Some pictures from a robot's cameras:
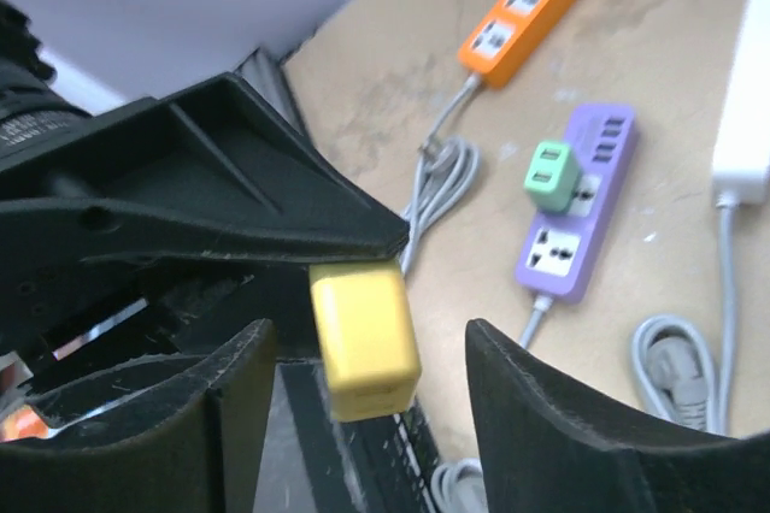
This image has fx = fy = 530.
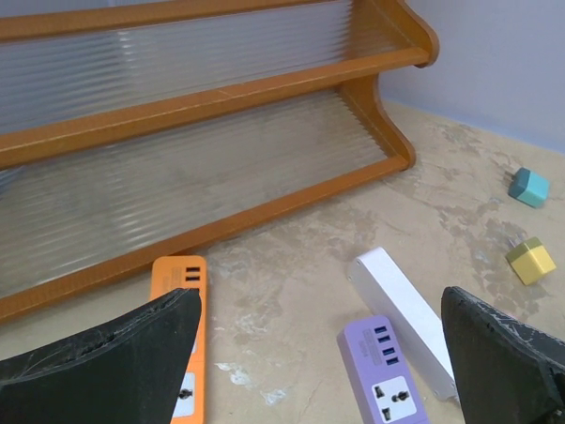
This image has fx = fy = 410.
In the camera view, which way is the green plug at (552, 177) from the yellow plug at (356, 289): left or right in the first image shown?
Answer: Right.
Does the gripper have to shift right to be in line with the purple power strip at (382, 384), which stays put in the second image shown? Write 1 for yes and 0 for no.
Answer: 1
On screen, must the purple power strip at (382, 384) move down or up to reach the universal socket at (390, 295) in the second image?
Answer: Up.
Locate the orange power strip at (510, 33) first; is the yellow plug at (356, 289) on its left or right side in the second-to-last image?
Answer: Left.
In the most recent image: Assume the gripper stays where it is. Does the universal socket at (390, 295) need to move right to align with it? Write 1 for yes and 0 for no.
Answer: 0
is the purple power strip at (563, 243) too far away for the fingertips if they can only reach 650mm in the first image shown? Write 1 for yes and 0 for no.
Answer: 0
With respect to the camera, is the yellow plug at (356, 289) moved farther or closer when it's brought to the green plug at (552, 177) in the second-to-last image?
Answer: Farther.
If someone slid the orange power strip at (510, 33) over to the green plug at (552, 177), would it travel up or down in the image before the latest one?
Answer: Down.
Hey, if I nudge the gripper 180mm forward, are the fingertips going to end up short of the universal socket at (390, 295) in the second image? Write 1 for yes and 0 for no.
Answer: 0
